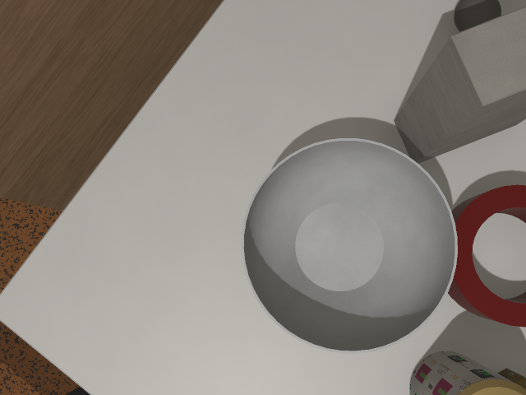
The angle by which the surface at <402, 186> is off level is 67°.
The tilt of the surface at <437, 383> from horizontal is 90°.
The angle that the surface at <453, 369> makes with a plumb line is 0°.
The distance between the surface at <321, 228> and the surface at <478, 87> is 21.4 cm.
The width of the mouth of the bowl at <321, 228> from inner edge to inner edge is 15.6 cm.
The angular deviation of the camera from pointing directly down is 8°.
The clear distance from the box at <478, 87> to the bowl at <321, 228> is 2.0 cm.
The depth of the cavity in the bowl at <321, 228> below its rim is 8.5 cm.
